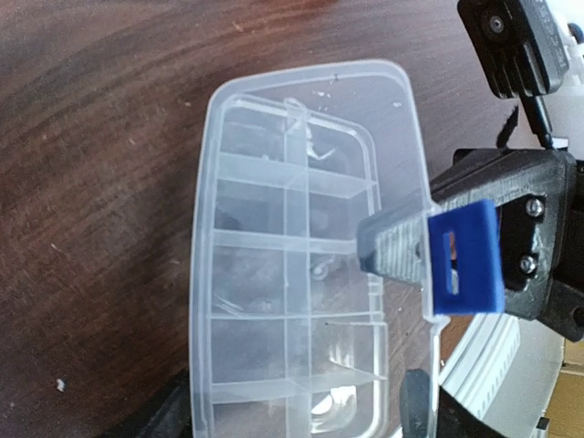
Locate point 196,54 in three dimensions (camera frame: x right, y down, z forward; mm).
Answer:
(-44, -73, 111)

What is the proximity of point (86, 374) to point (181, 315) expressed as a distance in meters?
0.04

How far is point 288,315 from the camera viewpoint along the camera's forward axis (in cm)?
11.2

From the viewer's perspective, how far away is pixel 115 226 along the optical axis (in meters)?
0.09

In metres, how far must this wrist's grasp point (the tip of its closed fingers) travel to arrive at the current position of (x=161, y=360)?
0.05

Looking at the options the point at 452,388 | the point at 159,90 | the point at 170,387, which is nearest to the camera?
the point at 170,387

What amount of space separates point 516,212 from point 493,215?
43 mm

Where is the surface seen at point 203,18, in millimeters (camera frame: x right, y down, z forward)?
(-43, -94, 112)

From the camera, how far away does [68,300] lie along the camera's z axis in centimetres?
8.3

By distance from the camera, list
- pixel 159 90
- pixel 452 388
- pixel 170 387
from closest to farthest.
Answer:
pixel 170 387 → pixel 159 90 → pixel 452 388

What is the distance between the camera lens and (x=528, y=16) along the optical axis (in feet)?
0.24

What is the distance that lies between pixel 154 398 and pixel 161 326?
3.3cm

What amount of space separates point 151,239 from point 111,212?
1.7cm

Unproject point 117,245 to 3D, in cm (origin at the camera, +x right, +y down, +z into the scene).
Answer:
(-6.3, 0.6, 9.4)

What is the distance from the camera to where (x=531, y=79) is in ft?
0.28

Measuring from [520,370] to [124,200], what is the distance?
46.0 centimetres

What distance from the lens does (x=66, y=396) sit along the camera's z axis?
0.253 feet

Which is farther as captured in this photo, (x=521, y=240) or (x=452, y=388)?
(x=452, y=388)

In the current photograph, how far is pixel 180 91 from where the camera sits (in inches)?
4.22

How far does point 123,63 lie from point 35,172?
5.3cm

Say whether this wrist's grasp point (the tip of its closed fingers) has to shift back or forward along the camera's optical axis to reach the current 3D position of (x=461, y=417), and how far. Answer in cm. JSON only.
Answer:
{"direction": "back", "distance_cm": 3.1}

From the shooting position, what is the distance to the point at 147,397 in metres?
0.09

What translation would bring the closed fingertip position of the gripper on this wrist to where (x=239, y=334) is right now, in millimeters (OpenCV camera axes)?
(-24, -13, 15)

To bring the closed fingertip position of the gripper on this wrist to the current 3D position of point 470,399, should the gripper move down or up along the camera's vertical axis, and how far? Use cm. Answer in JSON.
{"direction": "down", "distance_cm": 10.2}

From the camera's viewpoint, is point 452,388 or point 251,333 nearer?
point 251,333

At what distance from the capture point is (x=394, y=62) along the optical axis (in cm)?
18.2

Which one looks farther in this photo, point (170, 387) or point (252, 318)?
point (252, 318)
